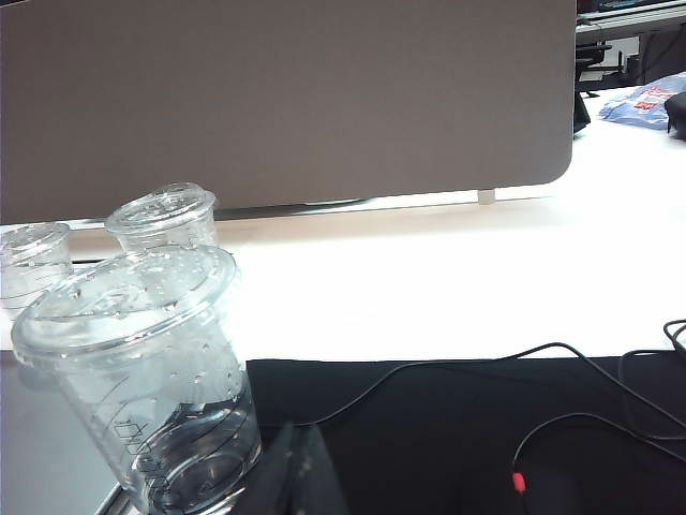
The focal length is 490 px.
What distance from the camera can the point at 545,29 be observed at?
524mm

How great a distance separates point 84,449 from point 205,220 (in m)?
0.20

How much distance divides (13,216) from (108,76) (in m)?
0.33

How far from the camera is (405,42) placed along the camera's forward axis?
558mm

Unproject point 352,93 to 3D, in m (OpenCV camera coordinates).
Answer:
(0.004, -0.199, 0.599)

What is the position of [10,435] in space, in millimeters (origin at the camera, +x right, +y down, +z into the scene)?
(-237, 125, 340)

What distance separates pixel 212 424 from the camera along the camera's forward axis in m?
0.23

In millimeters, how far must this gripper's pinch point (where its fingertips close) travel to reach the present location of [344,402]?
251

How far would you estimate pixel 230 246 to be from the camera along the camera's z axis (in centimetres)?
65.7

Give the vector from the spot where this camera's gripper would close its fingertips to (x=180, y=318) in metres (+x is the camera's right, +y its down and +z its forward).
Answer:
(-0.059, -0.012, 0.101)

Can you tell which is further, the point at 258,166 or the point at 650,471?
the point at 258,166

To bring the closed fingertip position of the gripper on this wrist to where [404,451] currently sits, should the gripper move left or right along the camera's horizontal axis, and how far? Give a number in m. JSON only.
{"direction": "right", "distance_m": 0.042}

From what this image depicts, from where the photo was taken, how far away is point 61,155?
731 millimetres

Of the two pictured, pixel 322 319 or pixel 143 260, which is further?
pixel 322 319

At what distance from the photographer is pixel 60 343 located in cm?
18.6

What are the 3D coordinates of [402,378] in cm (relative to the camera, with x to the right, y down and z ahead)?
(3.8, 8.8, 35.2)

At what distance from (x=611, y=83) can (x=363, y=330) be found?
349.8cm

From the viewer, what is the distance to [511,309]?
0.41 meters

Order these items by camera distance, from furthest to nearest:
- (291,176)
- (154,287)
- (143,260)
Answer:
1. (291,176)
2. (143,260)
3. (154,287)

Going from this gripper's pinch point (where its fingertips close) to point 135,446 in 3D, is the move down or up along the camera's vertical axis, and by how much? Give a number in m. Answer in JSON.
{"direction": "down", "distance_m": 0.047}

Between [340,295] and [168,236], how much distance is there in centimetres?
17.2

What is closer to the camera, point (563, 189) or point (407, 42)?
point (407, 42)

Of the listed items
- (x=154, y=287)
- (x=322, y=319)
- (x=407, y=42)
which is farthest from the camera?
(x=407, y=42)

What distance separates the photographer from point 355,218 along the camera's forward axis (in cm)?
67.7

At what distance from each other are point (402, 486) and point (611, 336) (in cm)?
20.0

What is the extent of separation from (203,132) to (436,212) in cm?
33.4

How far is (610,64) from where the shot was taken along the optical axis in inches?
131.35
